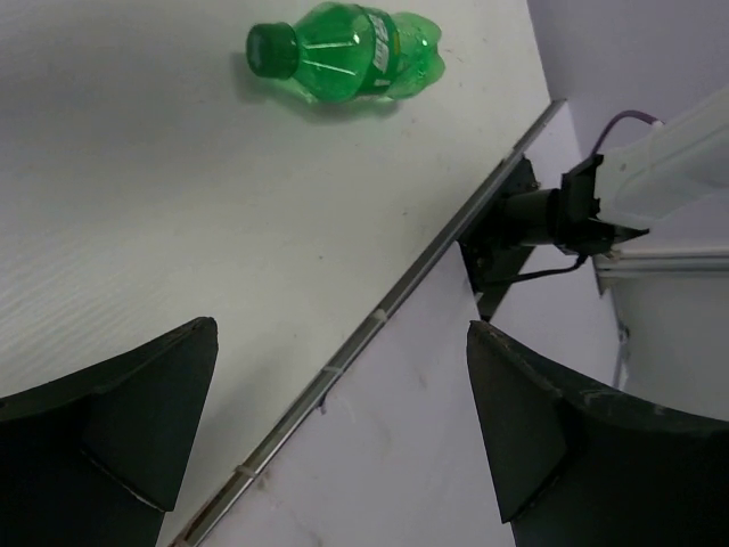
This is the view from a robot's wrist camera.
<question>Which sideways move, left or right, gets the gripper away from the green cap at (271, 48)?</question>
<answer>Right</answer>
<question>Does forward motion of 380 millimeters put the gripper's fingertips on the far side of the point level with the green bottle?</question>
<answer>Yep</answer>
